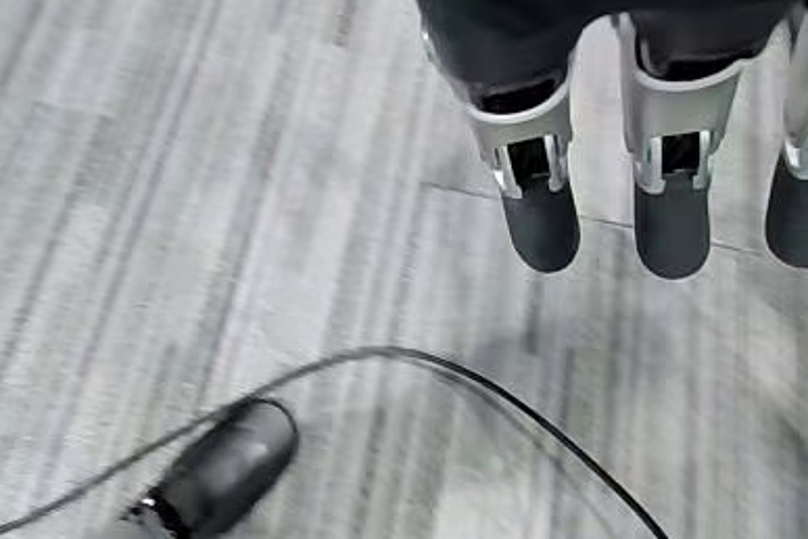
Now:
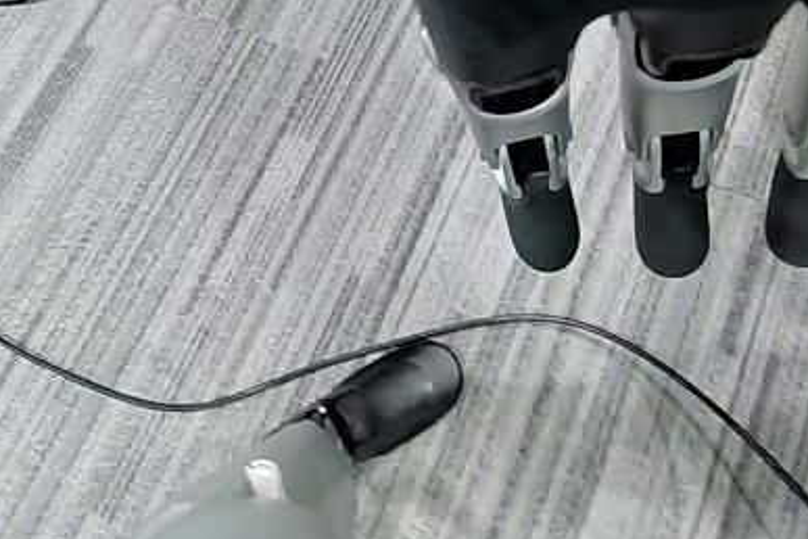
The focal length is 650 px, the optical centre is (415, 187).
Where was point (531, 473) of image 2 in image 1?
[374, 513]
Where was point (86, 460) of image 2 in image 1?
out of view
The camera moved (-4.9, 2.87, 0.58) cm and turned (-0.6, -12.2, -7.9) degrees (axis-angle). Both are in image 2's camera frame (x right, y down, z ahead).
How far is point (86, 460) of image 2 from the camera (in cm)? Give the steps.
In image 1: out of view, so can't triangulate
Estimated depth ≈ 56.1 cm
